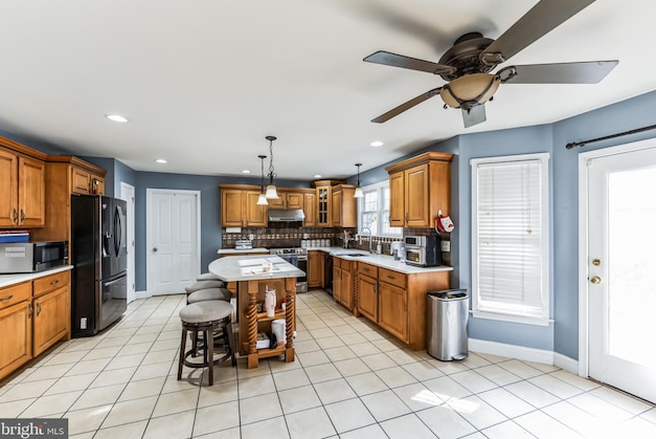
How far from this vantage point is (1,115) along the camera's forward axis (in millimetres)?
2690

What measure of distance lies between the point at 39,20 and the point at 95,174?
3.18 metres

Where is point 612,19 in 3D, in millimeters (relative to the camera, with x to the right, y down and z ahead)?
(1418, -994, 1432)

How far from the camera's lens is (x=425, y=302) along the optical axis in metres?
3.25

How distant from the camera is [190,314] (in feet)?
8.31

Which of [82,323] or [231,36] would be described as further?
[82,323]

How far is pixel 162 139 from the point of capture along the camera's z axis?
3.50 m

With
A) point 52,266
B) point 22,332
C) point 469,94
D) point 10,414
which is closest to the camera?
point 469,94

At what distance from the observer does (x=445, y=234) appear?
351cm

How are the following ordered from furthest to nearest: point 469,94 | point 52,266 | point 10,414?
point 52,266 → point 10,414 → point 469,94

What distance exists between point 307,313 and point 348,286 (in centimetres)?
77

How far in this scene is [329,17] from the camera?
1417mm

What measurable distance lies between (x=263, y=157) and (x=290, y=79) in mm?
2457

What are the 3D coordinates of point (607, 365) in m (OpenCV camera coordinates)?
(2.41, 1.26, 2.49)

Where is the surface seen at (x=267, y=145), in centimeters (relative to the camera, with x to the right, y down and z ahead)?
(-77, -94, 371)

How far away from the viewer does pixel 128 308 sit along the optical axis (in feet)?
15.9

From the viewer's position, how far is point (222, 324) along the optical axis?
2.73m

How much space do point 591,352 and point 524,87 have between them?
2401 millimetres

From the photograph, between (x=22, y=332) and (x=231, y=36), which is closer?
(x=231, y=36)

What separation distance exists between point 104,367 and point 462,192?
13.5 feet

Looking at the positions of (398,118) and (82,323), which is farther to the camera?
(82,323)

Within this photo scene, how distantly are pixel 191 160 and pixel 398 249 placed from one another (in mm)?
3500

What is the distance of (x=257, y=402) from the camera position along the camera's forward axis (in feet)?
7.52
